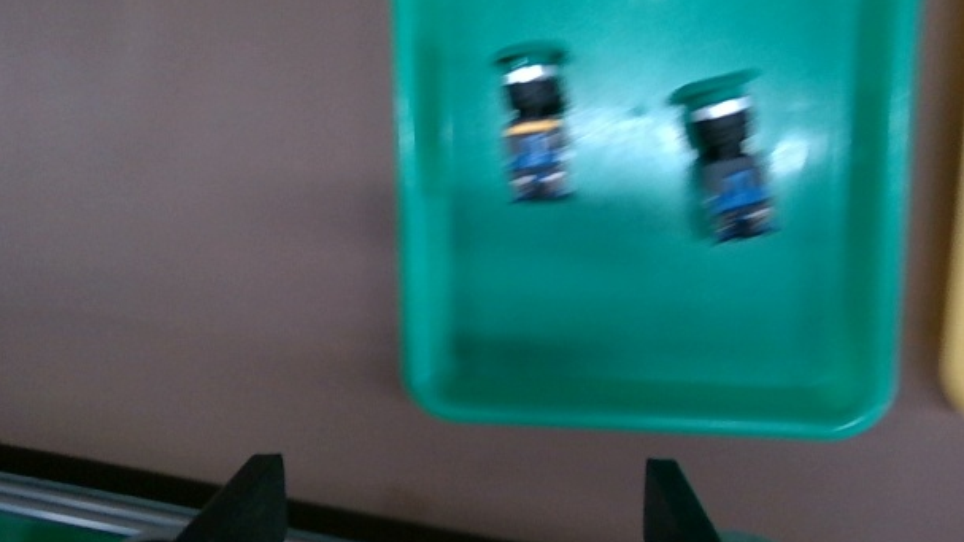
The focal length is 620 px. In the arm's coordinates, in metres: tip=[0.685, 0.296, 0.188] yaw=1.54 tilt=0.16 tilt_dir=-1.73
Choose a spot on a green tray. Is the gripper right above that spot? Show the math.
Green tray: at (586, 310)
Going straight down, the gripper lands at: (542, 324)
Error right in the picture ≈ 0.025 m
Error up in the picture ≈ 0.008 m
Picture right, in the arm's axes = (cos(yaw), sin(yaw)) = (cos(1.54), sin(1.54)) = (0.031, 1.000)
Picture up, in the arm's axes = (-sin(yaw), cos(yaw)) = (-1.000, 0.031)
Move = error right · picture right + error up · picture up = 0.025 · (0.031, 1.000) + 0.008 · (-1.000, 0.031) = (-0.007, 0.025) m
Target = tip + move = (0.685, 0.296) + (-0.007, 0.025) = (0.678, 0.321) m
Length of the move = √((-0.007)² + 0.025²) = 0.026 m
Lined up (within 0.02 m)? 0.026 ≥ 0.02, so no
